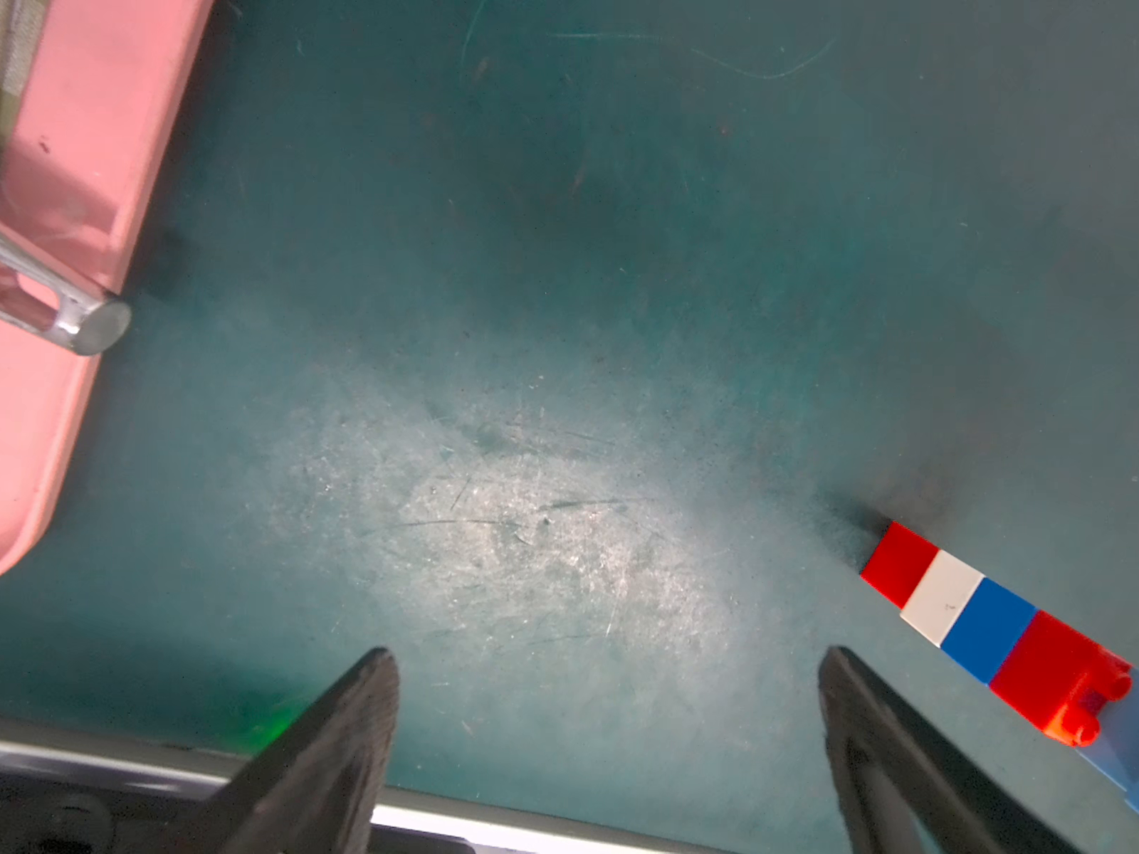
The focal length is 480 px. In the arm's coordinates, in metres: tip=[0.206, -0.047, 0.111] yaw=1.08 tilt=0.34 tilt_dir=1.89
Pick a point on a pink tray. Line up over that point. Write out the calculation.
Pink tray: at (43, 415)
Spot straight below the gripper: (548, 491)
Offset right in the picture ≈ -0.150 m
Offset up in the picture ≈ 0.040 m
Picture right, in the arm's axes = (cos(yaw), sin(yaw)) = (cos(1.08), sin(1.08)) = (0.471, 0.882)
Picture up, in the arm's axes = (-sin(yaw), cos(yaw)) = (-0.882, 0.471)
Move = offset right × picture right + offset up × picture up = -0.150 × (0.471, 0.882) + 0.040 × (-0.882, 0.471) = (-0.106, -0.113) m
Goal = tip + move = (0.206, -0.047) + (-0.106, -0.113) = (0.100, -0.160) m
Distance to move = √((-0.106)² + (-0.113)²) = 0.155 m
Lined up to begin with (within 0.02 m)? 0.155 ≥ 0.02, so no
